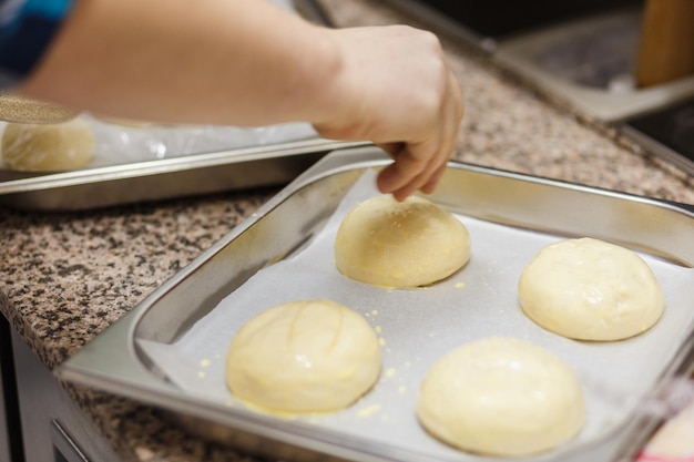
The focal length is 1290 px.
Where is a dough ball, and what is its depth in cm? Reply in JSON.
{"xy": [501, 399], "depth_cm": 77.5}
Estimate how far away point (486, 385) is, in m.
0.786
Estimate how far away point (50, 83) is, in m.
0.679
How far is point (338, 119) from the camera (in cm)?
79.5
